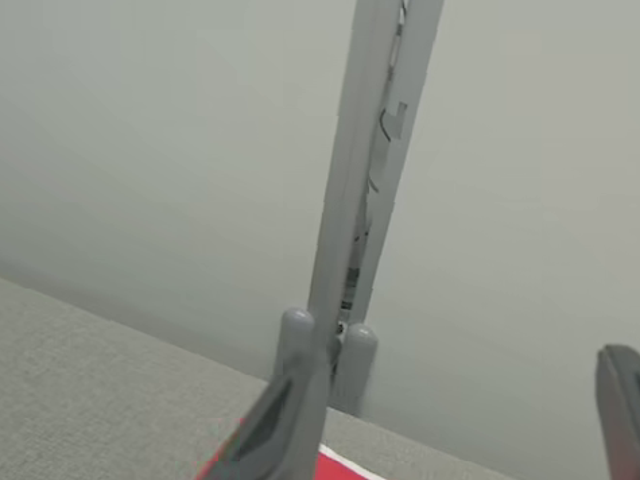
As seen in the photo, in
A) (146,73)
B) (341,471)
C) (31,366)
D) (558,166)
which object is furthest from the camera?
(146,73)

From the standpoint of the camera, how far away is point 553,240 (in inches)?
24.60

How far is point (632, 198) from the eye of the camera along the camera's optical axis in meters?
0.577

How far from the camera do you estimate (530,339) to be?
673 mm

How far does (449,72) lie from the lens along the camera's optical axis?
61.8cm

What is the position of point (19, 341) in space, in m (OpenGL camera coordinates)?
(-0.200, -0.070, -0.491)

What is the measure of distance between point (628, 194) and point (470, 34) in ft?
0.667

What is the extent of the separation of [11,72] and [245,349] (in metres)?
0.384

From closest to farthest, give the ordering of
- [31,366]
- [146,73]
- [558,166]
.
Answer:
[31,366] < [558,166] < [146,73]

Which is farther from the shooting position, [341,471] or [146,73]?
[146,73]

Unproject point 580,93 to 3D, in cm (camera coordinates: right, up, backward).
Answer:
(22.8, 13.2, -57.0)

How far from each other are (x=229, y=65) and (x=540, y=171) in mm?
318

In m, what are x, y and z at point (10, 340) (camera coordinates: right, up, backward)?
(-0.206, -0.069, -0.491)

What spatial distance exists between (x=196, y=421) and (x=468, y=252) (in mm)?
341

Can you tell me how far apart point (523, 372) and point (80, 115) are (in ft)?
1.797

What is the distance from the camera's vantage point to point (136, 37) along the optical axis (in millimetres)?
720

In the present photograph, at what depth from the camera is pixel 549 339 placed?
2.177 ft

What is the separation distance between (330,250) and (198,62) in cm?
22.3

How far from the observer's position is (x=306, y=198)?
2.346 feet

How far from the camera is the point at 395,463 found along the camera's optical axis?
43.3 centimetres

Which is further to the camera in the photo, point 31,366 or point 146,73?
point 146,73

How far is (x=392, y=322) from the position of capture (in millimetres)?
742
